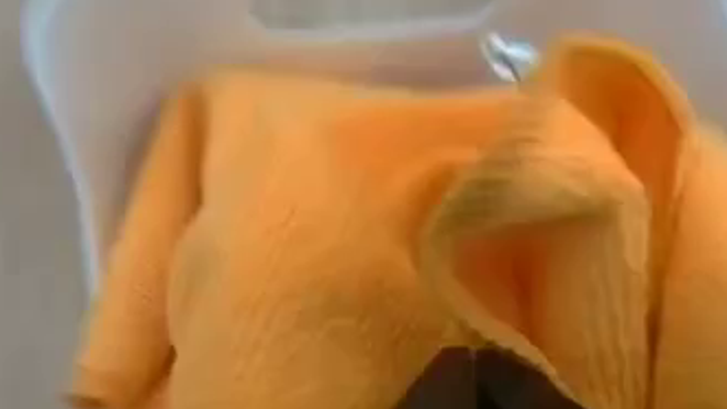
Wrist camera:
shallower of the white tray at (88, 7) and the orange towel at (365, 337)	the orange towel
pixel (684, 194) range from camera	97mm
pixel (512, 344) depth	92mm
pixel (354, 190) depth from viewpoint	112mm
camera distance pixel (381, 157) minus pixel (651, 229)	21mm
